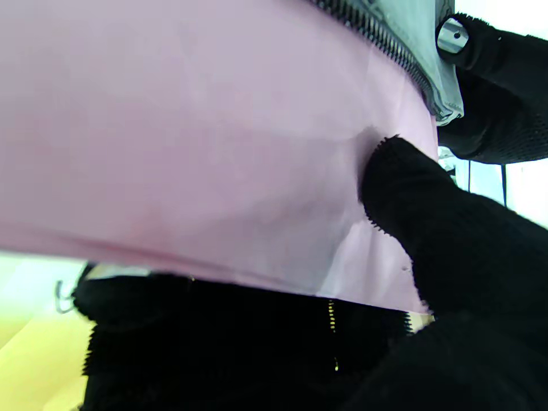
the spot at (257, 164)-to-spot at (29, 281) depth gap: 0.266 m
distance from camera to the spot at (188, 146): 0.075 m
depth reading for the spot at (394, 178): 0.084 m
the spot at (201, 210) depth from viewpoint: 0.077 m
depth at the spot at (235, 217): 0.081 m
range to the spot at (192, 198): 0.075 m
